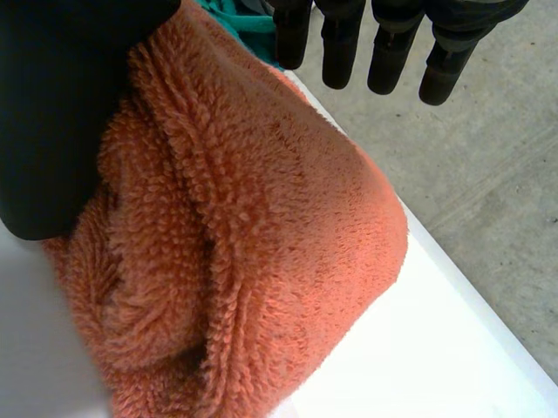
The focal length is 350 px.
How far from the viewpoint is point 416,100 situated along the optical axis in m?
0.65

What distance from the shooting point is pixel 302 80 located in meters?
0.82

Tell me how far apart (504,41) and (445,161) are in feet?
0.72

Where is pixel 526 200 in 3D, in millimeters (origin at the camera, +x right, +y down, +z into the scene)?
(391, -8, 531)

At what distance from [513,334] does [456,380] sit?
1.263ft

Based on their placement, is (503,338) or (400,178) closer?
(503,338)

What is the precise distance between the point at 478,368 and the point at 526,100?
0.47 m

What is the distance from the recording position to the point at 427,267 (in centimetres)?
38.8

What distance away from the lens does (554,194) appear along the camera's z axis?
0.51 m

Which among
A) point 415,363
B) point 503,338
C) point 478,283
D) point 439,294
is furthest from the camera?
point 478,283

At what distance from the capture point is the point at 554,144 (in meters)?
0.52

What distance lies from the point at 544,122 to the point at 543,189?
0.346 ft

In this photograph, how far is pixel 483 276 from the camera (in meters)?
0.55

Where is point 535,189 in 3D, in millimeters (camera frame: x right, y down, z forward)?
(401, -26, 525)

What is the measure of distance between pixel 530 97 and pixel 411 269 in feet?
1.36

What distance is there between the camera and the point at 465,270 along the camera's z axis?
0.57 metres

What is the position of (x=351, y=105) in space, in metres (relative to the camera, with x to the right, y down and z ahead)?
(0.162, -0.215, 0.735)

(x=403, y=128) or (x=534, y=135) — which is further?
(x=403, y=128)

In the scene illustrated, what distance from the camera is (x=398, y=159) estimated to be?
0.66 m

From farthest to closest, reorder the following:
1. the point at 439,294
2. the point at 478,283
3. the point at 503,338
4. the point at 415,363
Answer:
1. the point at 478,283
2. the point at 503,338
3. the point at 439,294
4. the point at 415,363

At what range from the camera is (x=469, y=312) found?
1.301 feet

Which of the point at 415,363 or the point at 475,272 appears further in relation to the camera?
the point at 475,272

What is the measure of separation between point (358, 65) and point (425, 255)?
18.74 inches
